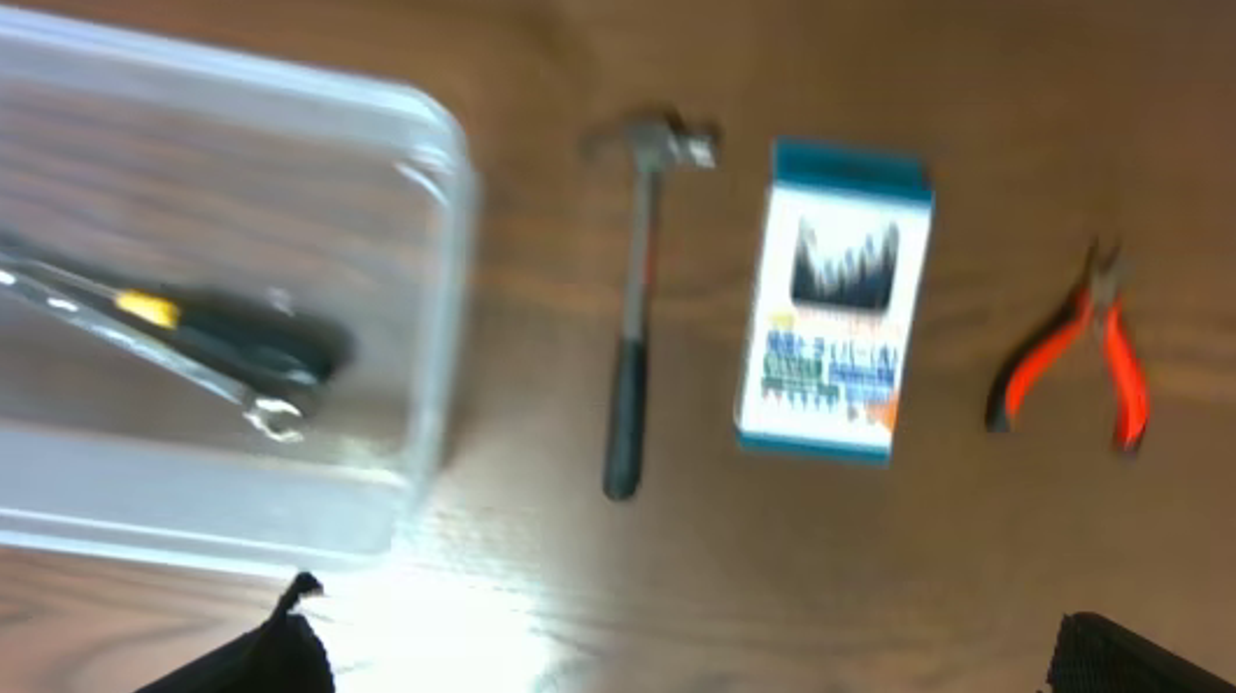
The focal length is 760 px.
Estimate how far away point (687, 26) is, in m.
0.354
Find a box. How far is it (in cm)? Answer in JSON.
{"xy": [853, 196], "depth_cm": 35.0}
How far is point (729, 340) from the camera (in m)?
0.379
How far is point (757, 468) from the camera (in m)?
0.390
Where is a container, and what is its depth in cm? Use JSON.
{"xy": [247, 175], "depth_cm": 35.2}
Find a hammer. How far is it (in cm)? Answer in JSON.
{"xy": [666, 145], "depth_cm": 34.9}
